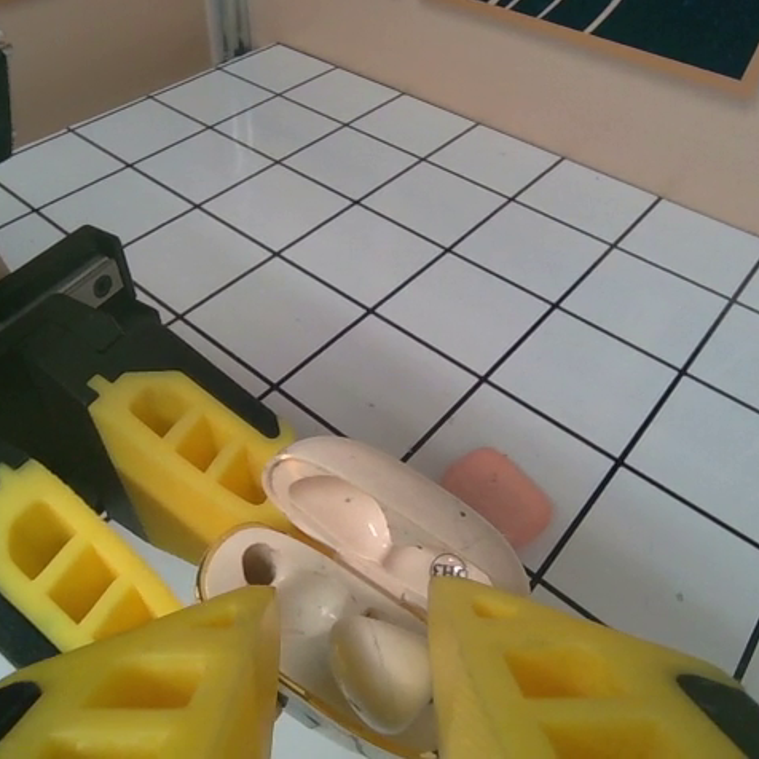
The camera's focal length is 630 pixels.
Q: Sweeping your eyes across this photo in one direction, from which side, right or left, should you start so that the earbud at column 377, row 659 is seen before the tile at column 710, row 448?
1. left 2. right
A: 1.
Q: From which side of the photo should a sideways-moving cover start so that the tile at column 710, row 448 stays visible longer than the earbud at column 377, row 659, left or right?
1. right 2. left
A: 2.
Q: Is the claim 'the earbud at column 377, row 659 is nearer the camera than the tile at column 710, row 448' false?
1. no 2. yes
A: 1.
